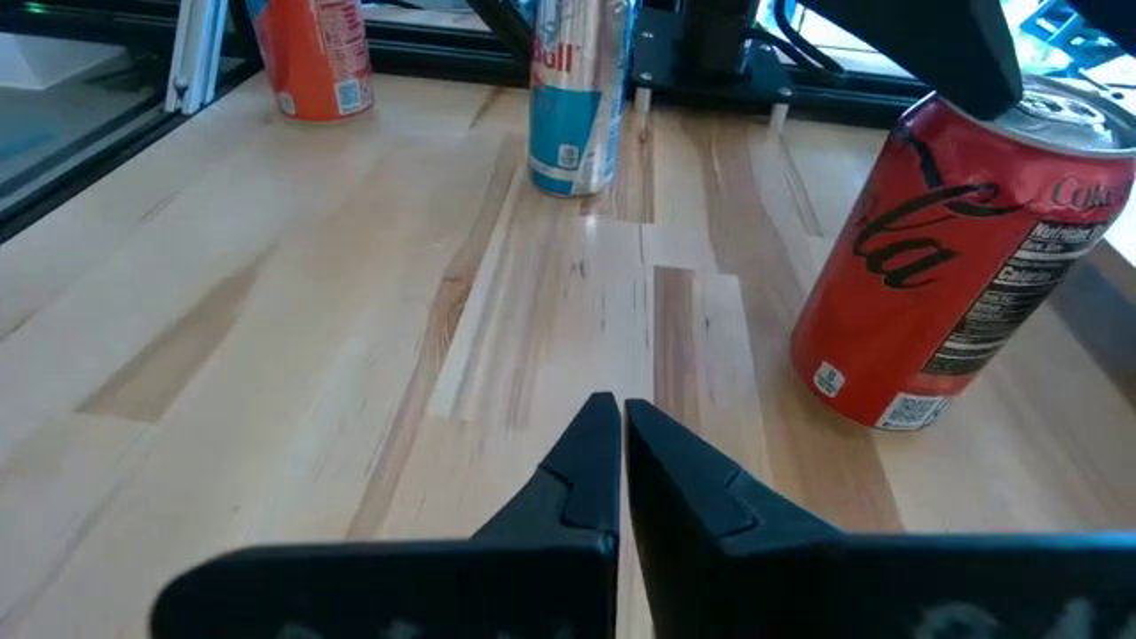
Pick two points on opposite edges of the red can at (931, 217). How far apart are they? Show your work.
Actual span ≈ 6.4 cm
Endpoints: (875, 166), (1034, 310)
Span in pixels = √((1034 - 875)² + (310 - 166)²) = 215 px
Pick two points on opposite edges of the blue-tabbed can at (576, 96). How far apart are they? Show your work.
Actual span ≈ 5.0 cm
Endpoints: (531, 92), (622, 100)
Span in pixels = √((622 - 531)² + (100 - 92)²) = 91 px
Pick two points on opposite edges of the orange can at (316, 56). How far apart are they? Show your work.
Actual span ≈ 6.4 cm
Endpoints: (264, 65), (366, 48)
Span in pixels = √((366 - 264)² + (65 - 48)²) = 103 px
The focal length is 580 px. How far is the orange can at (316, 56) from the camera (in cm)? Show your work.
Distance from the camera = focal length · actual span / span in pixels = 580 · 6.4 / 103 = 36.0 cm
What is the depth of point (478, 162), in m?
0.370
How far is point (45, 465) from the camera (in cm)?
19.2
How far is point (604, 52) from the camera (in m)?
0.289
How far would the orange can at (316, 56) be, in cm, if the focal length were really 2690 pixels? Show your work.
Distance from the camera = focal length · actual span / span in pixels = 2690 · 6.4 / 103 = 167.1 cm
